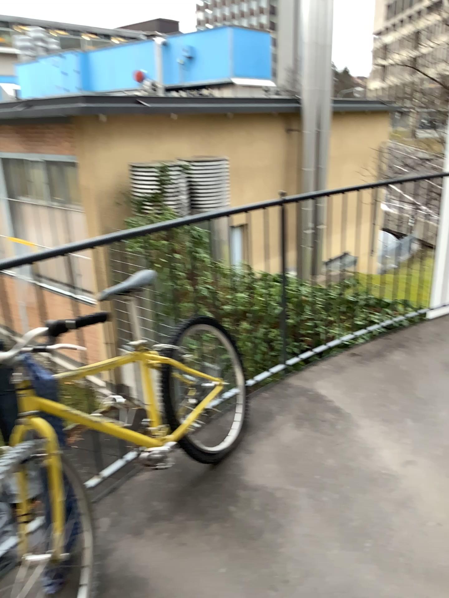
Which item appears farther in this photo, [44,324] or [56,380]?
[56,380]

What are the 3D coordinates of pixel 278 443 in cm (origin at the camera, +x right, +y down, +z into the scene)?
(25, 69, 226)

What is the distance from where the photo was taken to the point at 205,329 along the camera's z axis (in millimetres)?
2320

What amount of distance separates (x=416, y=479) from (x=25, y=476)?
1502mm

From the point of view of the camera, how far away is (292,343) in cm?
294

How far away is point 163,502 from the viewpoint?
1.92m

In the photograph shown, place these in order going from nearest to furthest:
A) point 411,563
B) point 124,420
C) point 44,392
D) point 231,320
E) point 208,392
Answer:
point 44,392
point 411,563
point 124,420
point 208,392
point 231,320

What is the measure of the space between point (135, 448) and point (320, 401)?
1.15 m

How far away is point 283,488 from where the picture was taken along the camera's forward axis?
1985 mm

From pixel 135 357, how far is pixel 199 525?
66 cm

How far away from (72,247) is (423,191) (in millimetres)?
2495

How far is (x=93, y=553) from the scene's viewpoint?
5.47 feet

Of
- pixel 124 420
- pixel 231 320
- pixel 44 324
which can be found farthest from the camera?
pixel 231 320

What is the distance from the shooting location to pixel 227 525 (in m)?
1.81

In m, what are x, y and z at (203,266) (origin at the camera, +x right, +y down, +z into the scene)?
(-0.09, -0.12, 2.33)

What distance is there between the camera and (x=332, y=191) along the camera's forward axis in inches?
115

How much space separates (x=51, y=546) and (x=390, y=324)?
2.48 metres

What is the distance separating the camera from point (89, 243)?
180 centimetres

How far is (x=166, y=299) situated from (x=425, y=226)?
6.86ft

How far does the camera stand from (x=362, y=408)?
8.24ft

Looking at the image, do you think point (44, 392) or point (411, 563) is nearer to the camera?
point (44, 392)

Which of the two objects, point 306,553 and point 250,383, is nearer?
point 306,553

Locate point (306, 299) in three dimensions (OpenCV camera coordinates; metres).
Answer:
(0.49, 0.04, 2.94)
